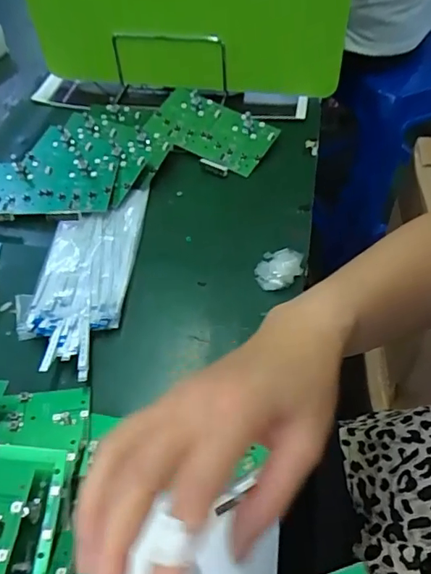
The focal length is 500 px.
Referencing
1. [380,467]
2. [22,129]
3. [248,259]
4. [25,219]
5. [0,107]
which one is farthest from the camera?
[0,107]

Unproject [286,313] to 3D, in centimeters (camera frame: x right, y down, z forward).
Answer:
(3.9, 1.4, 27.7)

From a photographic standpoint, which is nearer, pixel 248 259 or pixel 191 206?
pixel 248 259

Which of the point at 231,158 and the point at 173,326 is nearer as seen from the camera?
the point at 173,326

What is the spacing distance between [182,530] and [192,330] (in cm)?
27.4

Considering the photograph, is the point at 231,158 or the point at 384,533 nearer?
the point at 384,533

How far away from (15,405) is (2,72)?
1.996ft

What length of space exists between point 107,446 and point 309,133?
0.498m

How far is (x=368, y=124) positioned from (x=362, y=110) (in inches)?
1.84

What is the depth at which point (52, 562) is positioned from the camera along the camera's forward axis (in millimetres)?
312

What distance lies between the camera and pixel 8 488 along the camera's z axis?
1.004 feet

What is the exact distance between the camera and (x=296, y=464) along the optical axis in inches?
8.67

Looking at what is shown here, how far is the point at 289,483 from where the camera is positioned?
0.719ft

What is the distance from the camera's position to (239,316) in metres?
0.454

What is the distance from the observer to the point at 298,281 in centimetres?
47.3

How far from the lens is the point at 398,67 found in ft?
3.674

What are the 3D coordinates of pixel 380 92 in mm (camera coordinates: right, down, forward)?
(360, -425, 1098)

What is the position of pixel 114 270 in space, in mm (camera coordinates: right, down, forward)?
(-98, -16, 495)

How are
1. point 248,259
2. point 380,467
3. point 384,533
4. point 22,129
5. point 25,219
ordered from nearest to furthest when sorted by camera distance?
point 384,533, point 380,467, point 248,259, point 25,219, point 22,129

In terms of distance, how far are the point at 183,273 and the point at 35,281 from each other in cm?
14.8

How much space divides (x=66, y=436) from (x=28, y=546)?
76 mm

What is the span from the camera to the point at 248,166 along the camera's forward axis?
0.585m

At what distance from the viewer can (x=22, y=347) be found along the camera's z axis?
0.455 meters
